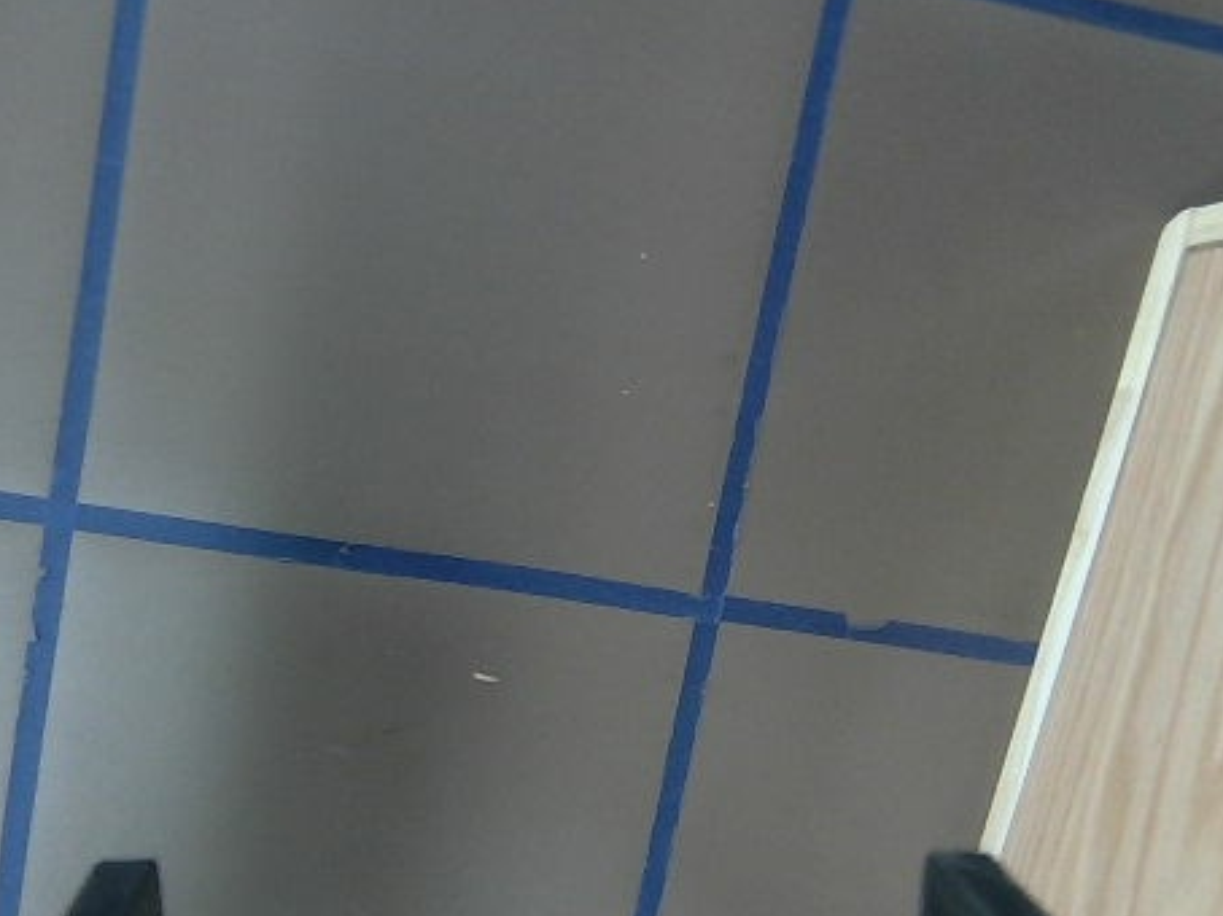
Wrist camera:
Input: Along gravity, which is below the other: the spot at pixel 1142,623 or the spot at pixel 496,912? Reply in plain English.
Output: The spot at pixel 496,912 is lower.
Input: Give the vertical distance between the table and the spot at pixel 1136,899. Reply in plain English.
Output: It's 9.1 cm up.
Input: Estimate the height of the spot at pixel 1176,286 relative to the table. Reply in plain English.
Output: It's 1.7 cm up.
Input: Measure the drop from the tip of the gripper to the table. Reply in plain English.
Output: The drop is 30.4 cm.
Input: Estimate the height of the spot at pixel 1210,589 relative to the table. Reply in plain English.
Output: It's 8.0 cm up.
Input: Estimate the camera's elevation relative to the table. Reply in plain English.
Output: It's 45.3 cm up.
